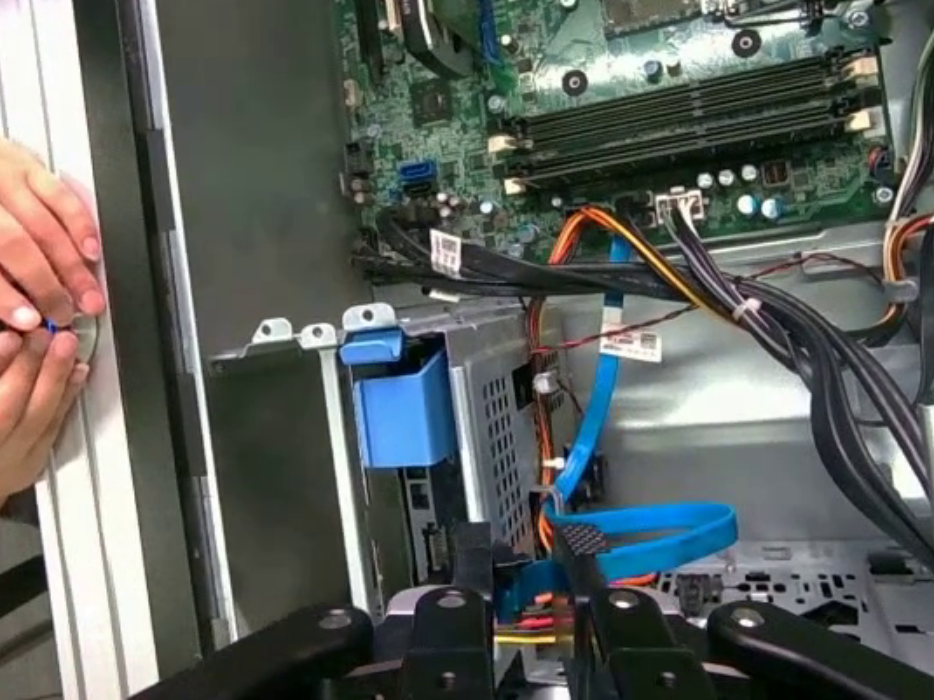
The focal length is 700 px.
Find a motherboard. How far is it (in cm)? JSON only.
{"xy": [659, 18], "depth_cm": 30.5}
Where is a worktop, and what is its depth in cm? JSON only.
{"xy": [184, 37], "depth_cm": 23.1}
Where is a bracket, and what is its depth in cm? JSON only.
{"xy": [398, 405], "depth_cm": 20.0}
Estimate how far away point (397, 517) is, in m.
0.206
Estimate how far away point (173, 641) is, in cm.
21.0
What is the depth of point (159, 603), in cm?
21.1
